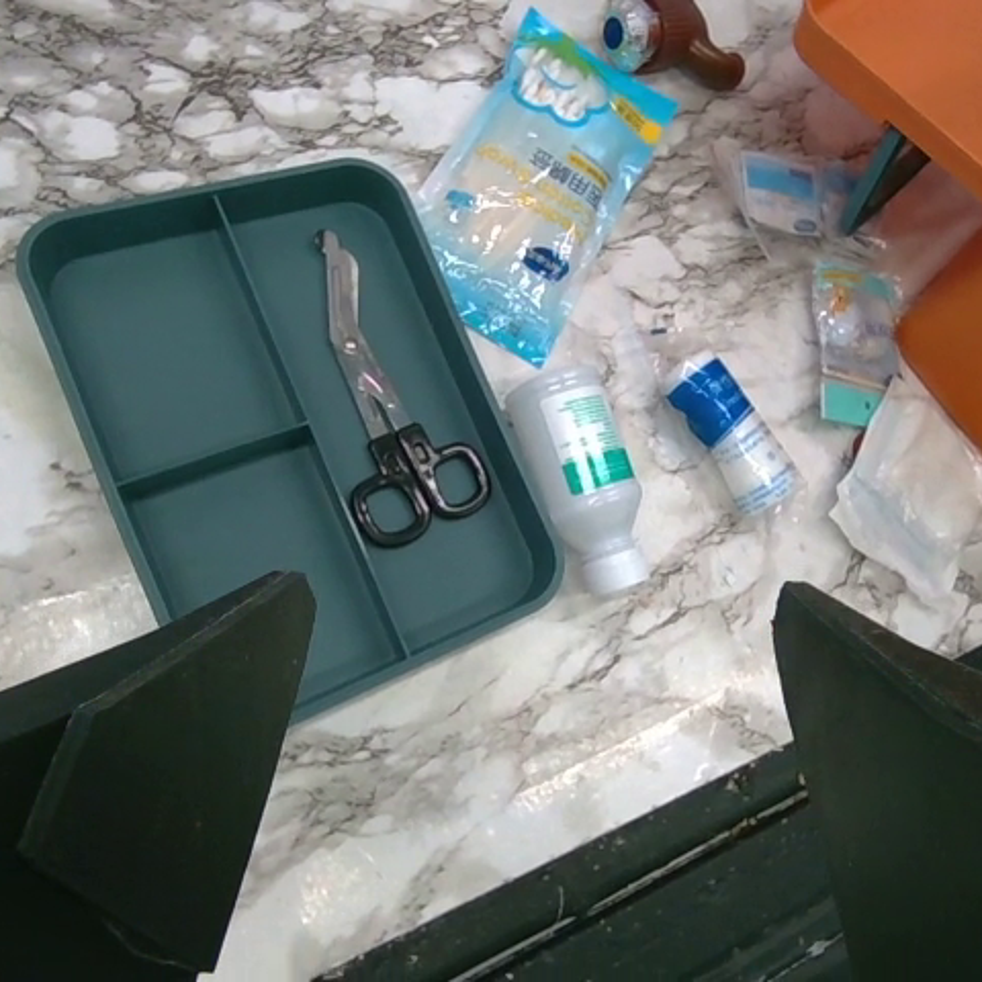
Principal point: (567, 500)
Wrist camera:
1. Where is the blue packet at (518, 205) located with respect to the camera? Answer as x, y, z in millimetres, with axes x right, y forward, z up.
(-24, 393, 145)
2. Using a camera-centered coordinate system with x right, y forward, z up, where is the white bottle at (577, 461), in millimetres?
(4, 342, 17)
